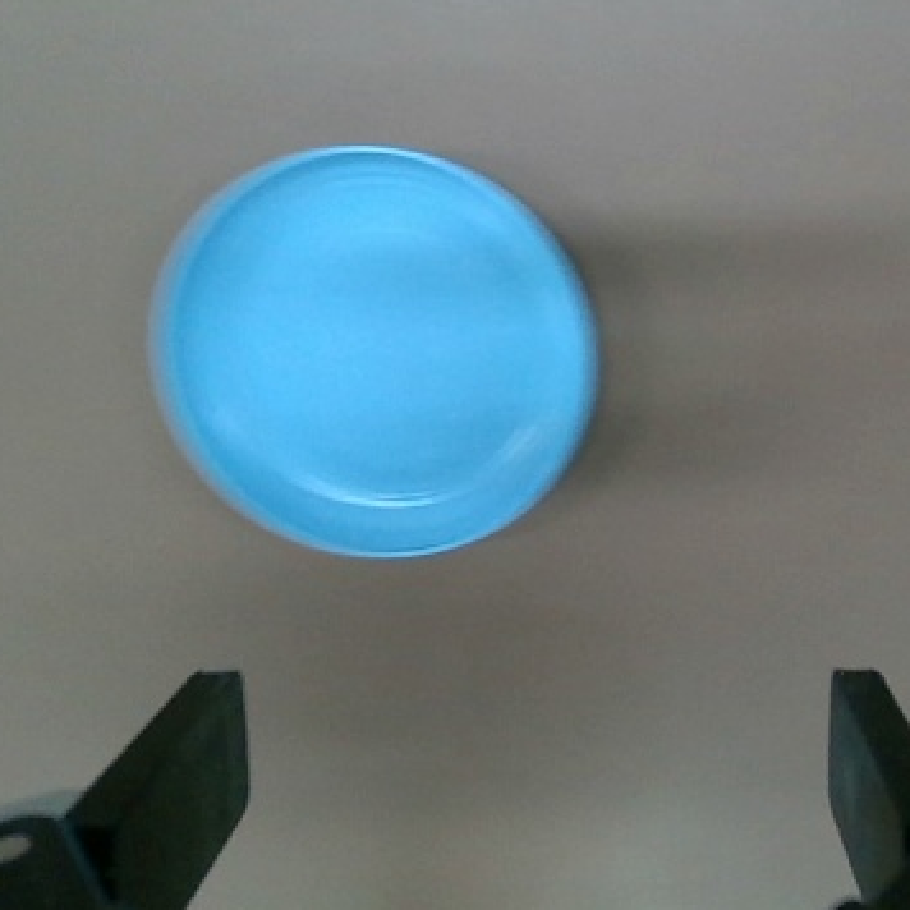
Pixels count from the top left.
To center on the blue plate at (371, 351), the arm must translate left.
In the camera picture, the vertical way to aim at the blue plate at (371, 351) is up.
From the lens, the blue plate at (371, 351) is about 0.47 m away.
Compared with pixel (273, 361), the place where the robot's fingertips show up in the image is lower.
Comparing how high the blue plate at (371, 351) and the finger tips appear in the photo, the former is higher.
